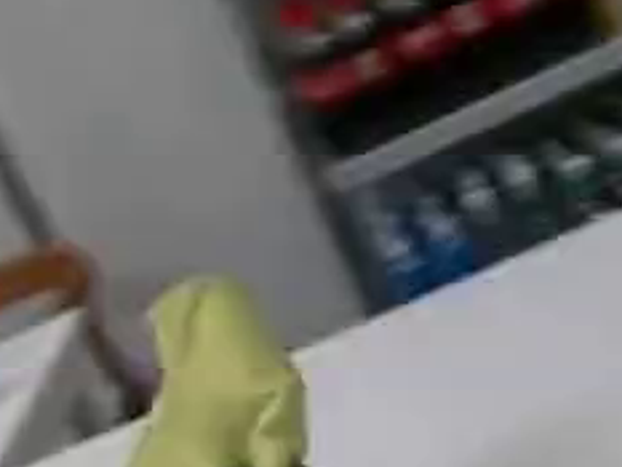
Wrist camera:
Input: In this picture, how far from the camera is the surface at 412,169 in m?
Output: 1.59m from the camera.
Input: How far into the scene is the surface at 217,196, counting from the camera in m?
Output: Close to 1.95m.
Input: Tell me the distance between the camera and the surface at 25,233. Use m.
Output: About 1.96m.
Input: whats closer to the camera the surface at 369,100 or the surface at 52,177
Output: The surface at 369,100 is closest.
Input: In the actual world, the surface at 369,100 is how far from the surface at 217,196 in m?
Output: Estimated: 0.67m.
